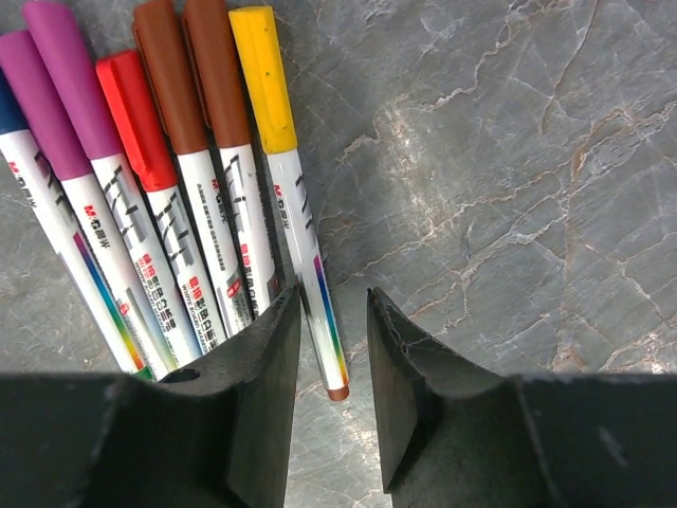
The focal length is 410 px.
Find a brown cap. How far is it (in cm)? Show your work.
Position in the image: (209, 39)
Edges: (196, 77), (238, 67)
Size in the image = sqrt((238 - 196)**2 + (77 - 67)**2) = 43 px
Real size ~ 1.3 cm
Depth = focal length * real size / size in the image = 410 * 1.3 / 43 = 12.4 cm
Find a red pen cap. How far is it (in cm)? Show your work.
Position in the image: (121, 73)
Edges: (117, 128), (156, 115)
Size in the image = sqrt((156 - 117)**2 + (128 - 115)**2) = 41 px
Real size ~ 1.2 cm
Depth = focal length * real size / size in the image = 410 * 1.2 / 41 = 12.0 cm
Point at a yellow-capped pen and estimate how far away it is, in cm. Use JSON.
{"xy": [252, 23], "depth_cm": 11.3}
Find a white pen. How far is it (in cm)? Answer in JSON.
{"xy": [156, 21], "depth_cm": 11.3}
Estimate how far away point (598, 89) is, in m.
0.131
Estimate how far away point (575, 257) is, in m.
0.153
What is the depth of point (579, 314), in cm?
16.2
